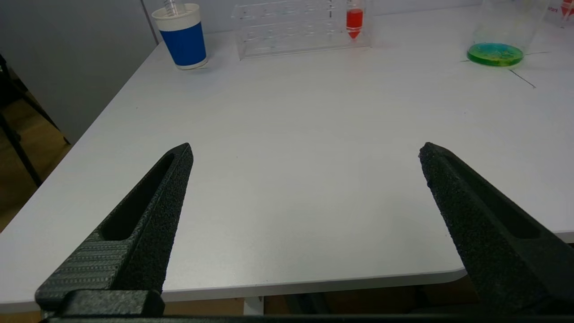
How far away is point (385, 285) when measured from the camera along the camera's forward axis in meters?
0.223

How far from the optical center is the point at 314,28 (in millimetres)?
553

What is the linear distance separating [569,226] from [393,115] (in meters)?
0.192

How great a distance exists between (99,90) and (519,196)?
0.967m

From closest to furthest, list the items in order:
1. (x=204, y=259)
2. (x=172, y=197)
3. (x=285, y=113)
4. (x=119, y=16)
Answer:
1. (x=172, y=197)
2. (x=204, y=259)
3. (x=285, y=113)
4. (x=119, y=16)

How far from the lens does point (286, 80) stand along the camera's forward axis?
1.492ft

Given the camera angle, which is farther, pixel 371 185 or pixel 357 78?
pixel 357 78

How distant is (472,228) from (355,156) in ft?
0.752

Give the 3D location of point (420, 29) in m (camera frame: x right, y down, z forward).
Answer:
(0.263, -0.249, 0.551)

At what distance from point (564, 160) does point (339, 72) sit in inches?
11.39

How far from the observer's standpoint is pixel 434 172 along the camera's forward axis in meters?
0.111

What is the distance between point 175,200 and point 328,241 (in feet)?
0.554

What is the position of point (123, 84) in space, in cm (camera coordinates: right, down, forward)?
(-45.4, -21.2, 81.2)

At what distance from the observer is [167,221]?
0.094m

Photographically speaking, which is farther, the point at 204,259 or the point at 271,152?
the point at 271,152

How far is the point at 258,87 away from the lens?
44.7cm

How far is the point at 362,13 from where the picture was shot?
1.610ft

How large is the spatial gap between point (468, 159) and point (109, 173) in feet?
1.290

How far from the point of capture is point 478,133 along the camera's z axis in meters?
0.318

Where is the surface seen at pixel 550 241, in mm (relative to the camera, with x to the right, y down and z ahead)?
(65, 20, 70)

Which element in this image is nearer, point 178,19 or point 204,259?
point 204,259

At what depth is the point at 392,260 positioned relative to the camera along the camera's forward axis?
224 millimetres

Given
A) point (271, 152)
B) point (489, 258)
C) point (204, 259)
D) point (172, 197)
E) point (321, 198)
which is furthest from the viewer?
point (271, 152)
